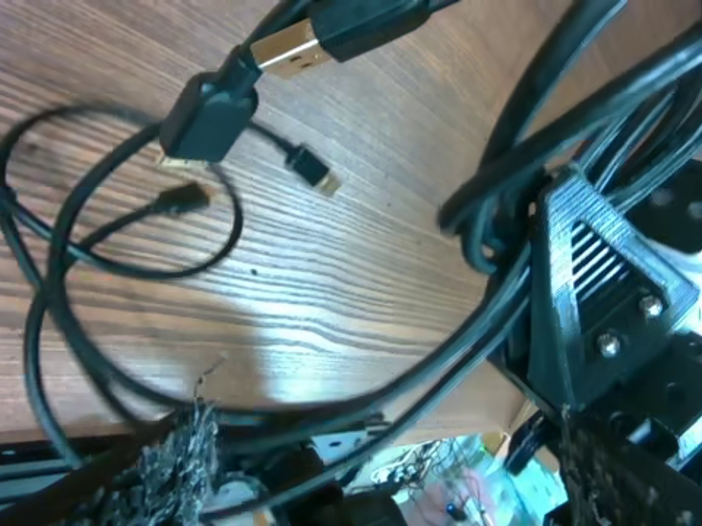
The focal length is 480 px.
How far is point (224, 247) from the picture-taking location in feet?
1.15

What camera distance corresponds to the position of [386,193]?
41.6cm

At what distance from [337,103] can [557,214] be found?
248mm

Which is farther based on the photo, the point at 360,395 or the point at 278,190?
the point at 360,395

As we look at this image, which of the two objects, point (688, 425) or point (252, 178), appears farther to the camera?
point (252, 178)

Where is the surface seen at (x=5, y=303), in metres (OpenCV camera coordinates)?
(-0.198, 0.023, 0.289)

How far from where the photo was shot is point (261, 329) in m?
0.41

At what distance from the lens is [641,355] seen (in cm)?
15.7

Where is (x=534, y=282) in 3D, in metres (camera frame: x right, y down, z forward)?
(0.059, 0.006, 0.148)

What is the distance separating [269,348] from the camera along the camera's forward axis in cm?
42.1

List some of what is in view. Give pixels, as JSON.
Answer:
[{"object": "gold plug", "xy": [288, 53]}]

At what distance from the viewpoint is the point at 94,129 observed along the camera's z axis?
273 millimetres

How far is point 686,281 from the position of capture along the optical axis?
0.507 ft

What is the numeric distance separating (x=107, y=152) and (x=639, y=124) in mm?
269

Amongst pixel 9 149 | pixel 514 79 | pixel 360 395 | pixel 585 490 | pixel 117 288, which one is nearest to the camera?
pixel 585 490

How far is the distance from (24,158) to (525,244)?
25.8 cm

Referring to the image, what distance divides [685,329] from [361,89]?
10.69 inches

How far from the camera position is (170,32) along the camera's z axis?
27.2 centimetres
